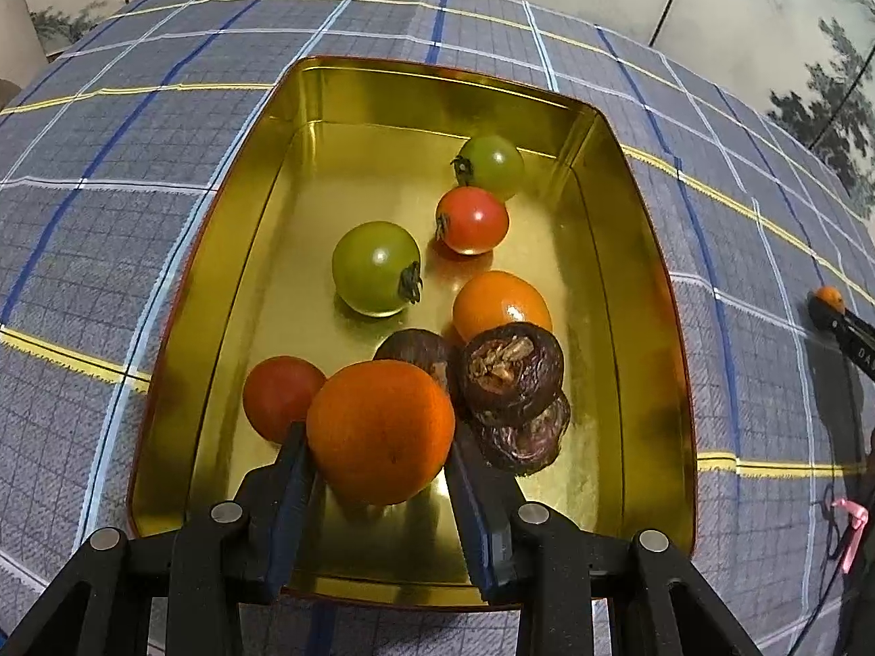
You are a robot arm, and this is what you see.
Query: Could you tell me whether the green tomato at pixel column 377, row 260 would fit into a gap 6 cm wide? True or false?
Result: true
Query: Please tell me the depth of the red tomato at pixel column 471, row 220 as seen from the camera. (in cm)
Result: 17.3 cm
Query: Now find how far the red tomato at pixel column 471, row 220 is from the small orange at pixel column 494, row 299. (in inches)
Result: 1.7 in
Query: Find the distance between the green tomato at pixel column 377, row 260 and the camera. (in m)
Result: 0.150 m
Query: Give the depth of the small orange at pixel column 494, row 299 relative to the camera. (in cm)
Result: 14.8 cm
